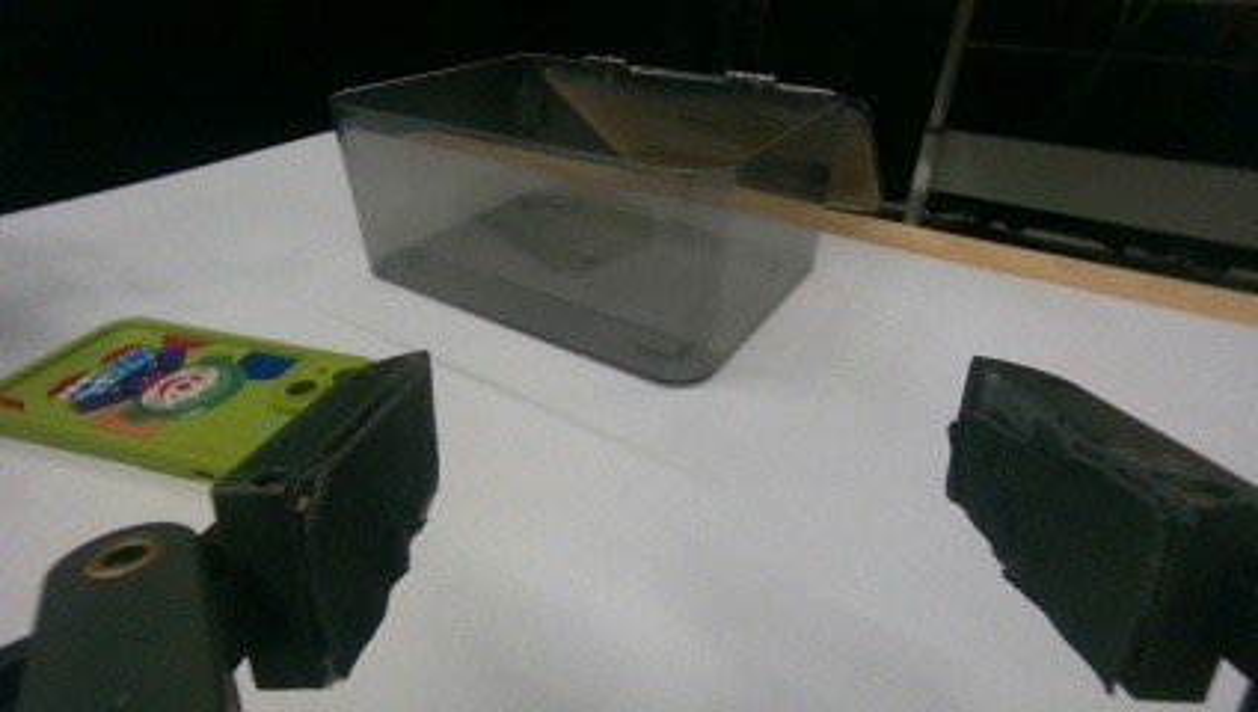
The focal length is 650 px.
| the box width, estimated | 24.8 cm |
